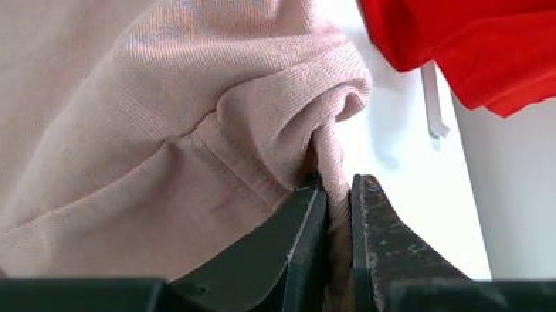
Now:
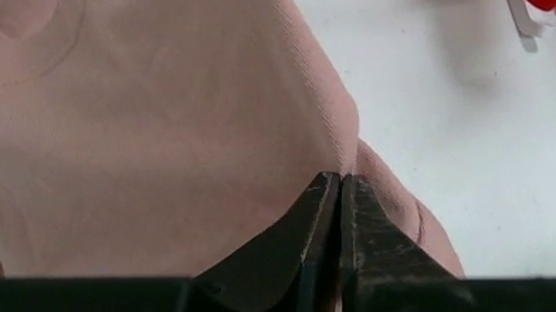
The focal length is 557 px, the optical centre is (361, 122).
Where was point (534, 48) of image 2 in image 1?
[437, 144]
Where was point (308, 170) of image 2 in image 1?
moved
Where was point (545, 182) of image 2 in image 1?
hidden
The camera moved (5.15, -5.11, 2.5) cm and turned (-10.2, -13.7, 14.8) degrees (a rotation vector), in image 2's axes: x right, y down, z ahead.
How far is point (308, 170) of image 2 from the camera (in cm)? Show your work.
Match in image 1: it moved, so can't triangulate
Depth by eye ~ 14.7 cm
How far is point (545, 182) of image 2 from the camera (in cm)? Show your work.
Match in image 1: hidden, so can't triangulate
Depth by eye ~ 55.4 cm
